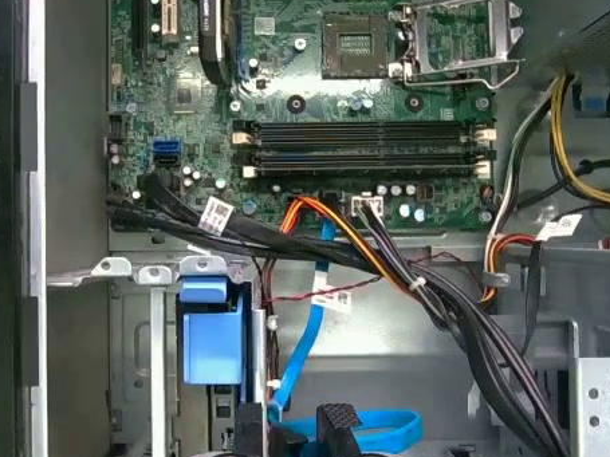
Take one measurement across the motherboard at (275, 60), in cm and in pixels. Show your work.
Actual size ~ 24.0 cm
Edges: (110, 57), (495, 64)
Size in the image = sqrt((495 - 110)**2 + (64 - 57)**2) = 385 px
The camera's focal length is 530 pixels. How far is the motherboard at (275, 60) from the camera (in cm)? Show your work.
Depth = focal length * actual size / size in the image = 530 * 24.0 / 385 = 33.0 cm
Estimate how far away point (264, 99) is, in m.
0.343
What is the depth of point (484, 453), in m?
0.347
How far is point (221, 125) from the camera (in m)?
0.343
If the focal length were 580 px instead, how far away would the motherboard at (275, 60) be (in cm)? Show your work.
Depth = focal length * actual size / size in the image = 580 * 24.0 / 385 = 36.2 cm
